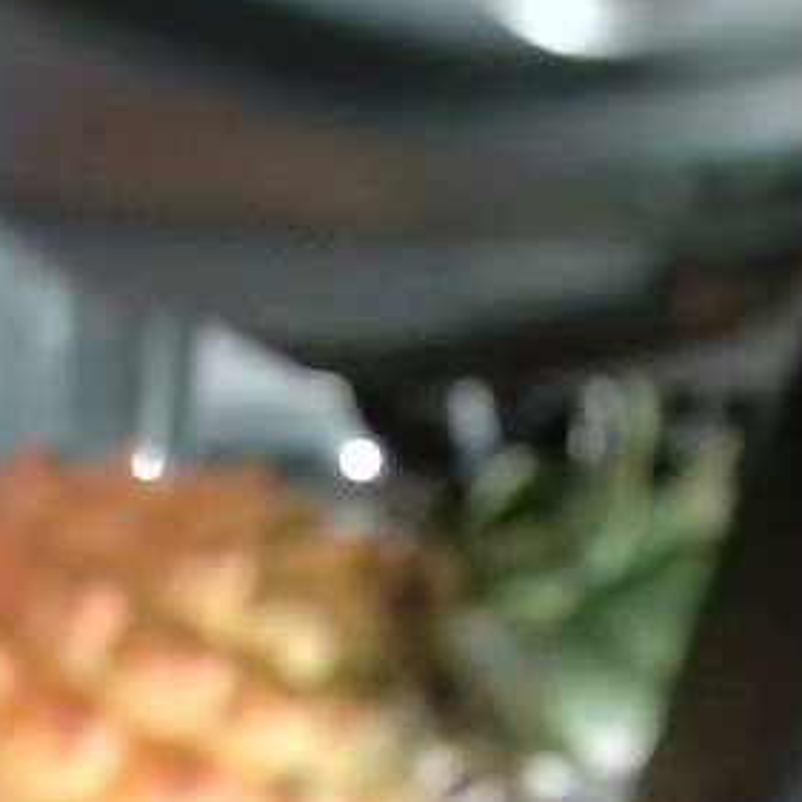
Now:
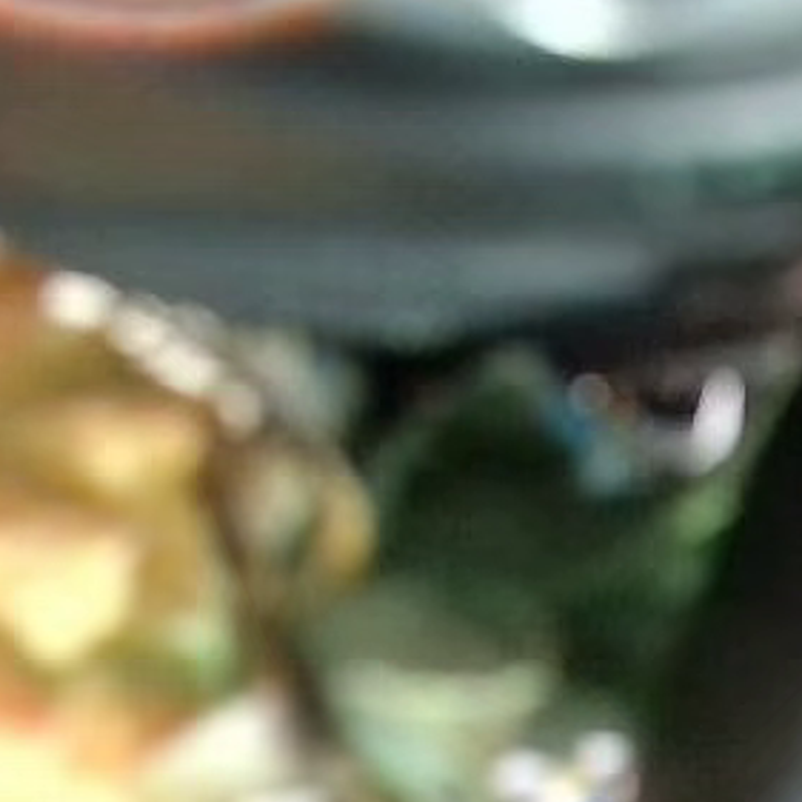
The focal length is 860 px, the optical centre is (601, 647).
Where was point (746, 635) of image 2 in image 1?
on the gripper
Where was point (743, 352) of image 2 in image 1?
on the gripper
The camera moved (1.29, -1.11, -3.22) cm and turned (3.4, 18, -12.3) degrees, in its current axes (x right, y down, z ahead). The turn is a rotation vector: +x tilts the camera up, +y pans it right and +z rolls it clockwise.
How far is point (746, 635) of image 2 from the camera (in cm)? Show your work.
In image 1: it moves with the camera, so can't triangulate
Depth by eye ~ 5.7 cm
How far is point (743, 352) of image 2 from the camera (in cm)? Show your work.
In image 1: it moves with the camera, so can't triangulate
Depth by eye ~ 6.3 cm
